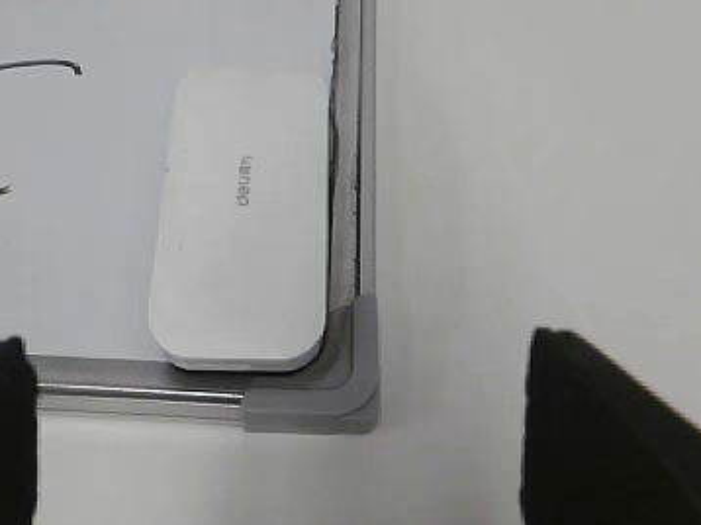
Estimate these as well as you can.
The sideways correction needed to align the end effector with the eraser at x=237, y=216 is 1.1 centimeters left.
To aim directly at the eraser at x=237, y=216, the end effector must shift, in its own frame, down.
